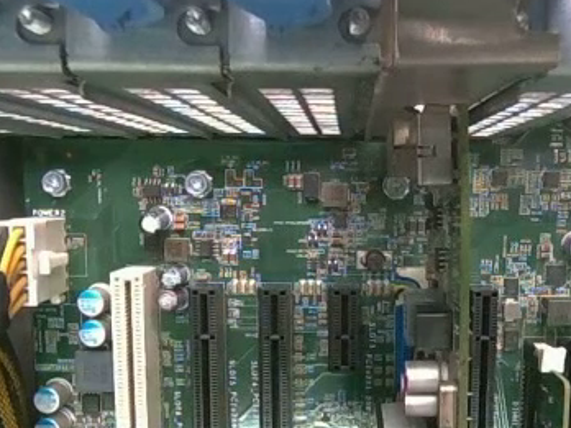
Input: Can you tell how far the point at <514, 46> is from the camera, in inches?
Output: Around 3.2 inches
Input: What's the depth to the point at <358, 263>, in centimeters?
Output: Around 19.3 centimeters
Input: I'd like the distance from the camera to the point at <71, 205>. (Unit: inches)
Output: Around 7.9 inches
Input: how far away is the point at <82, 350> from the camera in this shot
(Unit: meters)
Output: Around 0.198 meters
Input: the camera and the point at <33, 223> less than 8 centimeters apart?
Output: No
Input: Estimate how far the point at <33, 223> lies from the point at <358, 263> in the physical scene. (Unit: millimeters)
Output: Around 90 millimeters
